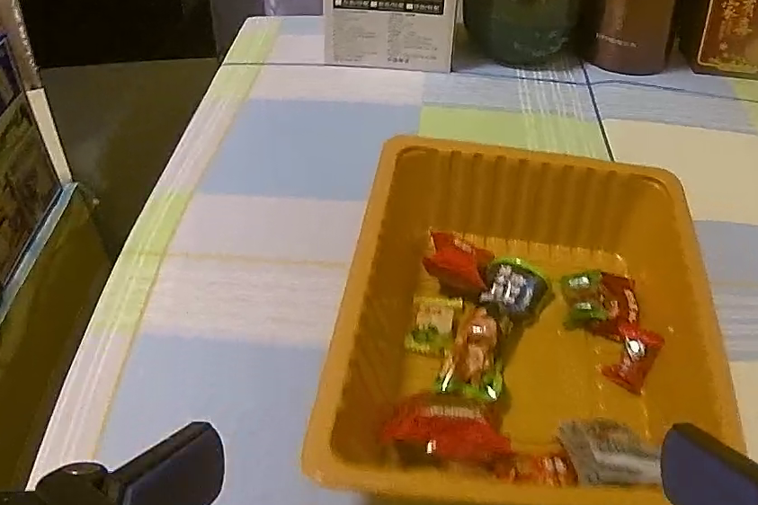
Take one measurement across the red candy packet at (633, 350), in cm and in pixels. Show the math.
True span ≈ 3.7 cm
Edges: (618, 384), (644, 329)
Apparent span = sqrt((644 - 618)^2 + (384 - 329)^2) = 61 px
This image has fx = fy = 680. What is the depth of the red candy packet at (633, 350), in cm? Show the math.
Depth = focal length * true span / apparent span = 680 * 3.7 / 61 = 41.2 cm
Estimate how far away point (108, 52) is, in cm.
84.5
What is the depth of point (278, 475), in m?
0.347
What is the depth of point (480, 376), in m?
0.383
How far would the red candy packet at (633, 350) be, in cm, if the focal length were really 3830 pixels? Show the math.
Depth = focal length * true span / apparent span = 3830 * 3.7 / 61 = 232.3 cm
